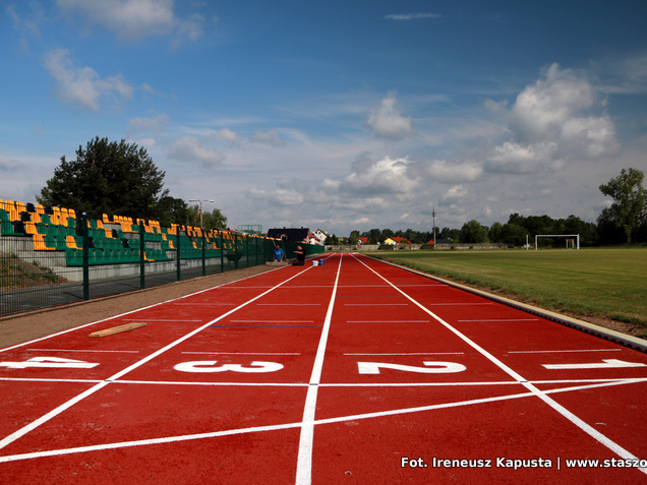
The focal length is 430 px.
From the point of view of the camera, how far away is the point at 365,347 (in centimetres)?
749

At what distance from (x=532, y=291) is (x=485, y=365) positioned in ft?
30.6

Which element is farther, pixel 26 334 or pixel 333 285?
pixel 333 285

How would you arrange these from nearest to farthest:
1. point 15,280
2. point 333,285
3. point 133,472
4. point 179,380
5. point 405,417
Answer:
point 133,472 < point 405,417 < point 179,380 < point 15,280 < point 333,285

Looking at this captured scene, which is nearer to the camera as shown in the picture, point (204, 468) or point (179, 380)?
point (204, 468)

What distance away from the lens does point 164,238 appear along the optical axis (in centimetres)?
2116

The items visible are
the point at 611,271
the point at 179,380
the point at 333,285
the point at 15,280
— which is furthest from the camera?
the point at 611,271

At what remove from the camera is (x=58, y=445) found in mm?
3789

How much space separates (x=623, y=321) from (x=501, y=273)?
15289mm

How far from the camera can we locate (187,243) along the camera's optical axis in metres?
23.0

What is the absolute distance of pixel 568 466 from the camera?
11.2ft

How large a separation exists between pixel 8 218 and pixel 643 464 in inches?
554

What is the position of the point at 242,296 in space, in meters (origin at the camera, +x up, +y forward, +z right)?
(-1.87, 14.93, -2.78)

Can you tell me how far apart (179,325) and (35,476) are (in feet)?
20.5

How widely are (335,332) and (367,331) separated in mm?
672

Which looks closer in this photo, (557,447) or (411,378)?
(557,447)

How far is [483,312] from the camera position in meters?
11.1

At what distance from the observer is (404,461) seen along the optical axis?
349 cm

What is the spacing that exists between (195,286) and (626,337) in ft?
50.2

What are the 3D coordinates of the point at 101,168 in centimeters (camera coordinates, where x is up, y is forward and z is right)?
(677, 3987, -2032)

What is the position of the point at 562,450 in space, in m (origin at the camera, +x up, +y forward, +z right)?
(-1.77, 3.62, 2.02)

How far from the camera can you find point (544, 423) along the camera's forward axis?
4.17m

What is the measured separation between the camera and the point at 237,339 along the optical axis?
8123 millimetres
